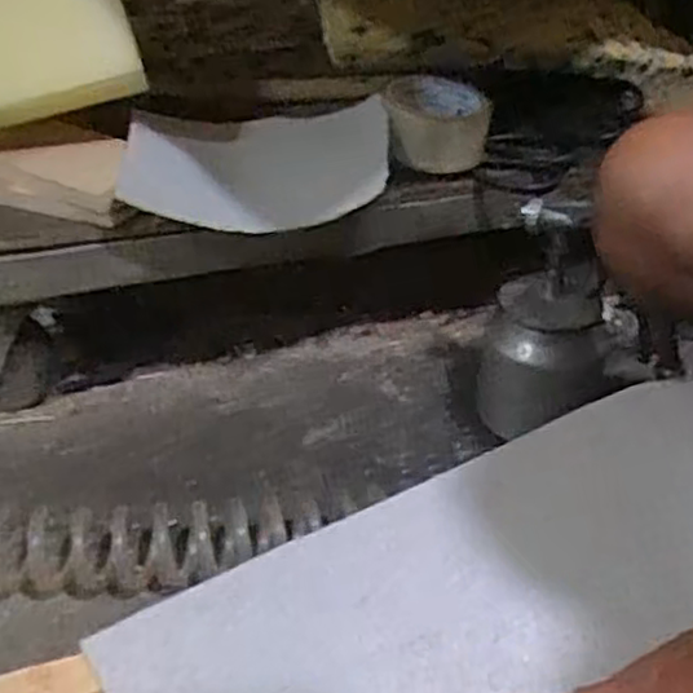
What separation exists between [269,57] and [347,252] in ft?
0.766

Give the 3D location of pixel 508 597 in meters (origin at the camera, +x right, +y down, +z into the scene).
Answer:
(0.068, 0.104, 0.371)

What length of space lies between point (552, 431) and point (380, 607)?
0.137m

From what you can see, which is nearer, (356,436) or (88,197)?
(88,197)

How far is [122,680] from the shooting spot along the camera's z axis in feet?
1.126

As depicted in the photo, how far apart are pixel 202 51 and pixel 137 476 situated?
1.287 ft

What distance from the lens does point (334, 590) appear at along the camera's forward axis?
0.373 meters

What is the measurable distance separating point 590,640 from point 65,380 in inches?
22.55

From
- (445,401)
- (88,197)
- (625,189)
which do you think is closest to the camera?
(625,189)

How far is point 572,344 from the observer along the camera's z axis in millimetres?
694

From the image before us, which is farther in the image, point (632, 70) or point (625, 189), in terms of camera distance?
point (632, 70)

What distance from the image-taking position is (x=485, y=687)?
1.125 ft

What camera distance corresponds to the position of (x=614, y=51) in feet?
2.756

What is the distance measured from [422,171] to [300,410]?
0.234 meters

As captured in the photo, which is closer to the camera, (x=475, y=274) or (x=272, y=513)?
(x=272, y=513)

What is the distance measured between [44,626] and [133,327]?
0.915ft

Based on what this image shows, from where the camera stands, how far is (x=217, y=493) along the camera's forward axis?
708 millimetres

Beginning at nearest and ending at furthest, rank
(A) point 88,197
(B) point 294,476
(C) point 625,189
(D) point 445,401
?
(C) point 625,189 → (A) point 88,197 → (B) point 294,476 → (D) point 445,401

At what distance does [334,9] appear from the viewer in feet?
2.426

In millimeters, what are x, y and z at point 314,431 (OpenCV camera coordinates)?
(-26, 71, 762)

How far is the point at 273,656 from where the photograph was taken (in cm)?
35.1

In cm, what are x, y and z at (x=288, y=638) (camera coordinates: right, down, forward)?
(-2.2, 11.3, 35.6)

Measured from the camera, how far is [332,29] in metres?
0.742
